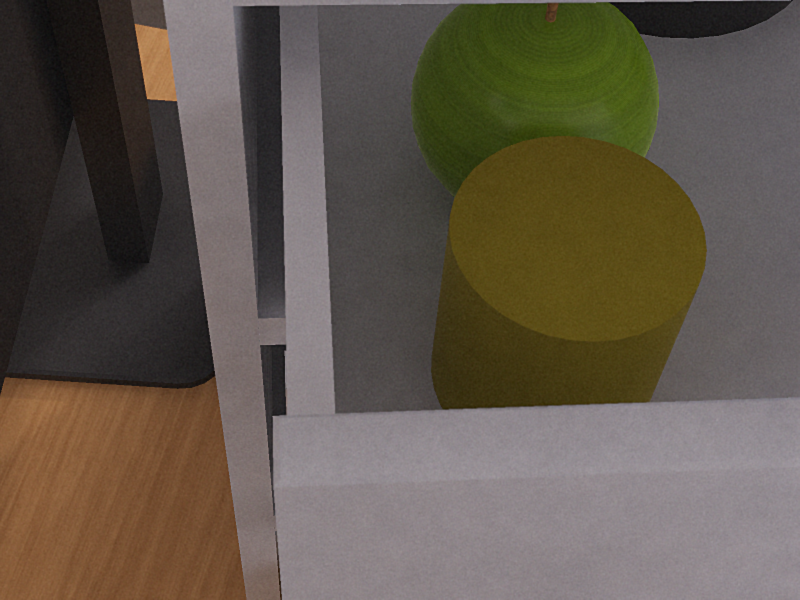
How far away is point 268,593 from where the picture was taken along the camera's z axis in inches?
18.86

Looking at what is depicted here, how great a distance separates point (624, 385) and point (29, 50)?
40.5 cm

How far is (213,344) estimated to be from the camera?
0.333m

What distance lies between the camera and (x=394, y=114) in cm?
36.4

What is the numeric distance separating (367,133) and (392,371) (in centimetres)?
7.9

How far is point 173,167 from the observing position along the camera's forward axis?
2.689 feet

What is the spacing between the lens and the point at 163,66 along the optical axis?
2.900ft

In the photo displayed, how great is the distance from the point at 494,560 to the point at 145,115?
1.855ft

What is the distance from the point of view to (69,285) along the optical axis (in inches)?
30.06

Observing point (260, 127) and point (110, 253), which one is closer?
point (260, 127)

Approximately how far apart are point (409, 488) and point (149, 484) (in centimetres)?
53.8

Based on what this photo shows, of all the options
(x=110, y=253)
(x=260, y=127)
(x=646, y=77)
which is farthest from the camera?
(x=110, y=253)

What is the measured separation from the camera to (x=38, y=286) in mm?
762

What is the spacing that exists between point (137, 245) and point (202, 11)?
53.7cm

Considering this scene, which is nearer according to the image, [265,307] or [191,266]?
[265,307]

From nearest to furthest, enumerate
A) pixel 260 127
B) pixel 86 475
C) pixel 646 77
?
1. pixel 646 77
2. pixel 260 127
3. pixel 86 475

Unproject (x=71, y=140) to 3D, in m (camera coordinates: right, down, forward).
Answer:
(-0.215, -0.105, 0.828)

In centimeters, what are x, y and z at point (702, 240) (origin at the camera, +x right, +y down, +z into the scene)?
(6.5, -1.3, 27.1)

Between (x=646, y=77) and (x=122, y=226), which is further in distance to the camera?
(x=122, y=226)

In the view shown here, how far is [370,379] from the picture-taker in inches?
12.34

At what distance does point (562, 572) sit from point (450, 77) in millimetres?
134

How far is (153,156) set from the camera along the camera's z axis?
0.766m

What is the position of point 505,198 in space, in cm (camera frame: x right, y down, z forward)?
(2.3, -2.2, 27.5)
